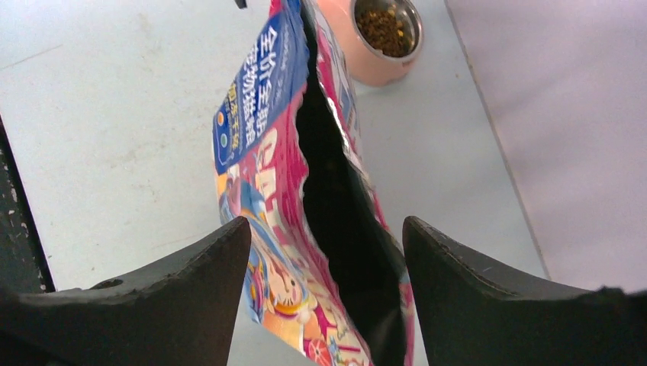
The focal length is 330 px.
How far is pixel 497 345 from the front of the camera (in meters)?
0.067

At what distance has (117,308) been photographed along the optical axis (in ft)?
0.189

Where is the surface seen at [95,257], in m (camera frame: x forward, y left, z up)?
(0.356, 0.252, -0.081)

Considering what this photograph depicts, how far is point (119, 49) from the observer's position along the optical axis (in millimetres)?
400

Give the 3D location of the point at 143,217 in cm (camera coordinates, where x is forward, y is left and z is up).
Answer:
(38.0, 21.3, -4.0)

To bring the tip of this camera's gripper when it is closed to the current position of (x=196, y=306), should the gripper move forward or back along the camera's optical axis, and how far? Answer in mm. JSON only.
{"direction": "back", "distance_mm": 59}

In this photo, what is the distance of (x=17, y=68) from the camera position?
35.7 cm

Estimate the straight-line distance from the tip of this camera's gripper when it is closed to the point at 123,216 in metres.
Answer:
0.322

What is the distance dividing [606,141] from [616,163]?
0.037m

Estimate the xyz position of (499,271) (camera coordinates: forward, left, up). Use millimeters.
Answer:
(84, -45, -23)

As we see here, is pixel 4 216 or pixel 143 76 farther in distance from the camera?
pixel 143 76

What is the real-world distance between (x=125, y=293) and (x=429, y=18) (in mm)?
687

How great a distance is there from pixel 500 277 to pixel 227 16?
0.498 m

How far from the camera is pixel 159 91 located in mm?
410

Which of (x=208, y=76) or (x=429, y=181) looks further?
(x=429, y=181)

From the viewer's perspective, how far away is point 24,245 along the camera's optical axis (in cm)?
33.3

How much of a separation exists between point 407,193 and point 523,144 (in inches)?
10.48

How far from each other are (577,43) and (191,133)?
1.916ft

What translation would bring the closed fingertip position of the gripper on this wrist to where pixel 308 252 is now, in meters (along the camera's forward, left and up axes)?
(0.012, 0.008, -0.016)

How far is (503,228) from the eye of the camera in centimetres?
60.1

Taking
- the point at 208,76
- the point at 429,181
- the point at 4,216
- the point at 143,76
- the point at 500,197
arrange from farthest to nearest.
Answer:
1. the point at 500,197
2. the point at 429,181
3. the point at 208,76
4. the point at 143,76
5. the point at 4,216

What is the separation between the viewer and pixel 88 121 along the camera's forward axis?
375mm

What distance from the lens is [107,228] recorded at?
1.196 feet

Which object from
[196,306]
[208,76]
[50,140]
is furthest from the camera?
[208,76]

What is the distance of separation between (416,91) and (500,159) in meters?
0.217

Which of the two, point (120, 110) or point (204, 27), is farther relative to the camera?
point (204, 27)

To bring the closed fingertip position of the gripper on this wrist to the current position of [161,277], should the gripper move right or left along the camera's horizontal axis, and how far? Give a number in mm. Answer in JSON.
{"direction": "left", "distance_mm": 41}
